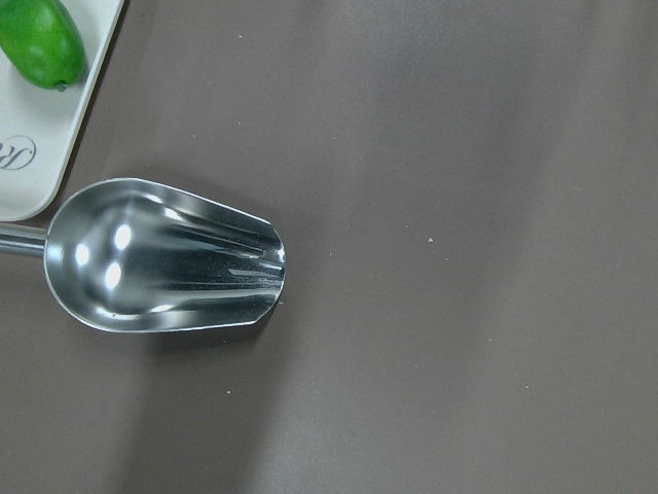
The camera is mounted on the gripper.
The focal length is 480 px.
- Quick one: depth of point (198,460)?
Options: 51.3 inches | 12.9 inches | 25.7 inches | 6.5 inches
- 12.9 inches
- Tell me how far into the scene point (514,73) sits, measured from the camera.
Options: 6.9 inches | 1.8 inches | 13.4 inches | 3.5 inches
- 13.4 inches
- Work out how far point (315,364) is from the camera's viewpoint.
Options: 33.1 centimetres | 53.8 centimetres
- 33.1 centimetres
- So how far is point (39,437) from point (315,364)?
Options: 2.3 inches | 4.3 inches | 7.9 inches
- 7.9 inches
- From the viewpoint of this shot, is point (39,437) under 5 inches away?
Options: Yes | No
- No
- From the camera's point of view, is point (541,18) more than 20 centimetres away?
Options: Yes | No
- Yes
